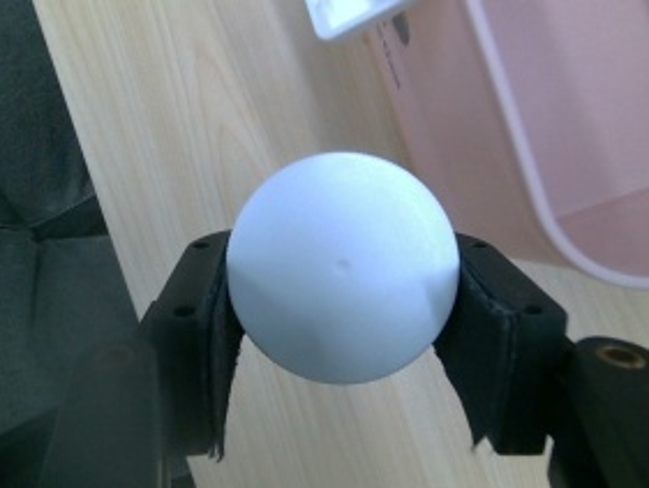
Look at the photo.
Relative to the camera, is pixel (197, 204) nearer than the white ball at (342, 267)? No
Can you tell how far pixel (336, 3) is from the camera? Reply in plain English. It's about 13.5 centimeters away.
the depth at pixel (266, 35)? Reply in plain English. Depth: 23.9 centimeters.
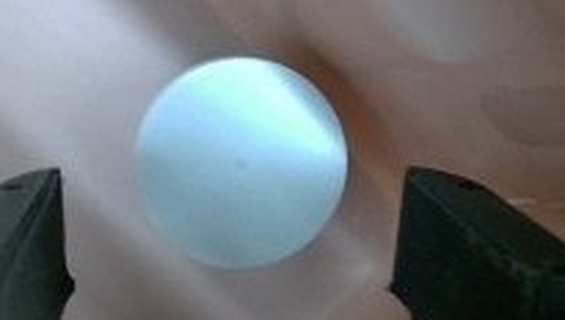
Relative to the camera, is the round silver disc at (243, 158) nearer than pixel (533, 299)? No
Can you tell how far pixel (301, 211) is from the camera? Reply in plain English. It's about 11.5 centimeters away.
the depth at pixel (191, 249)? Reply in plain English. Depth: 11.3 centimeters.
